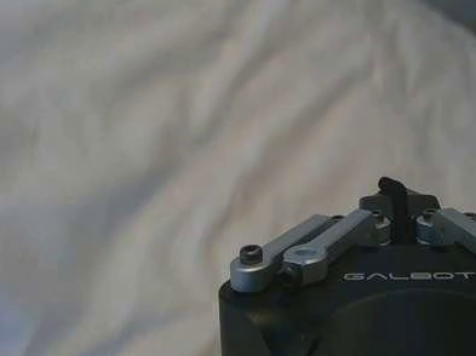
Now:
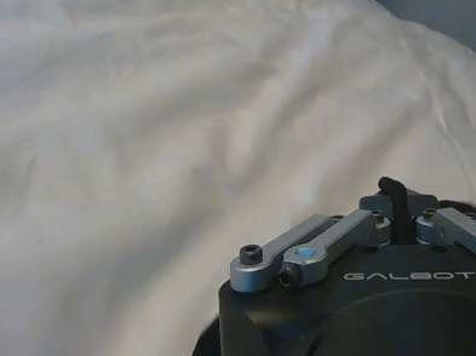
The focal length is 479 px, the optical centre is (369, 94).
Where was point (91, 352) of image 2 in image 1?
[93, 264]
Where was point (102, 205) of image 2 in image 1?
[92, 157]
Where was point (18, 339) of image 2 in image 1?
[45, 253]
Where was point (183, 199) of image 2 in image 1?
[154, 153]
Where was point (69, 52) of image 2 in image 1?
[55, 17]
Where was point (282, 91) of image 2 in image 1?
[240, 54]
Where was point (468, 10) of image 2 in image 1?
out of view
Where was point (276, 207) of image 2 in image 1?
[228, 162]
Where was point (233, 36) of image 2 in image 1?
out of view
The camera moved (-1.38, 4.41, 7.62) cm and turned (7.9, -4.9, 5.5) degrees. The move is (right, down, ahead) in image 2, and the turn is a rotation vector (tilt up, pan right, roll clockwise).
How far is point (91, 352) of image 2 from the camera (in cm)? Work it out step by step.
In image 1: (93, 264)
Lens distortion: small
With the camera's turn undone = (93, 264) rotated by (-7.9, 4.9, -5.5) degrees = (150, 358)
Parallax in x = 150 − 91 = 59 px
Pixels from centre = 150 − 369 = -219 px
Depth = (focal length × move right − pixels from centre × move ahead) / parallax = (479 × (-1.38) − (-219) × 7.62) / 59 = (-661.02 − (-1668.78)) / 59 = 1007.76 / 59 = 17.1 cm
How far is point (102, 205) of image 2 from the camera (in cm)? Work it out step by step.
In image 1: (92, 157)
Lens distortion: small
With the camera's turn undone = (92, 157) rotated by (-7.9, 4.9, -5.5) degrees = (147, 246)
Parallax in x = 147 − 102 = 45 px
Pixels from centre = 147 − 369 = -222 px
Depth = (focal length × move right − pixels from centre × move ahead) / parallax = (479 × (-1.38) − (-222) × 7.62) / 45 = (-661.02 − (-1691.64)) / 45 = 1030.62 / 45 = 22.9 cm
